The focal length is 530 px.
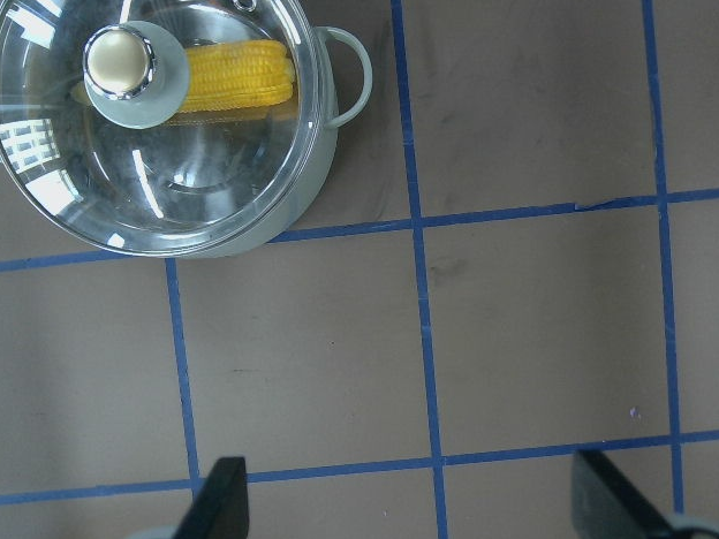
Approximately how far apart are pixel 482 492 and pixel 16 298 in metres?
0.497

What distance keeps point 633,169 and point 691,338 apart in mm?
173

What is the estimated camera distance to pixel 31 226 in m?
0.521

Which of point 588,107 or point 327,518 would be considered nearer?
point 588,107

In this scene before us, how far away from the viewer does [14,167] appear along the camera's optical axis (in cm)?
38.3

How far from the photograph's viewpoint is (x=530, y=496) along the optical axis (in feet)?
1.726

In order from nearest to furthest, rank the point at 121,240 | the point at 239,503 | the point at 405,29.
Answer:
the point at 239,503, the point at 121,240, the point at 405,29

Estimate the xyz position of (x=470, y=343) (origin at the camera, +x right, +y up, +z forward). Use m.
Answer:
(0.108, -0.072, 0.515)

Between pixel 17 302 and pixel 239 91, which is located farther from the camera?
pixel 17 302

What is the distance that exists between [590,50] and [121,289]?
0.501 m

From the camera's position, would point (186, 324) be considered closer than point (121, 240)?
No

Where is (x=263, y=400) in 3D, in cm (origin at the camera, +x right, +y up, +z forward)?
(-9.5, -12.9, 52.7)

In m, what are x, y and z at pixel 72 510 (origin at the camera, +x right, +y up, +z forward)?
(-0.291, -0.244, 0.544)

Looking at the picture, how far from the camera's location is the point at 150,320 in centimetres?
52.5

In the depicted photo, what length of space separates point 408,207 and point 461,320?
12.0 cm

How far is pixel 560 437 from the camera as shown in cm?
52.0

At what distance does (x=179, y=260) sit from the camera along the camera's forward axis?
51.9 centimetres

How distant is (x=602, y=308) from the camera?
0.508 meters

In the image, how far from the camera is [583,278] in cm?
50.6

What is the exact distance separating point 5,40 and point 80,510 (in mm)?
440

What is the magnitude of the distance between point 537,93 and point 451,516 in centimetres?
41.9

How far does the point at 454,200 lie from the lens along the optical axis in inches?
19.87

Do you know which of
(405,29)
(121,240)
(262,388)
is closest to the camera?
(121,240)
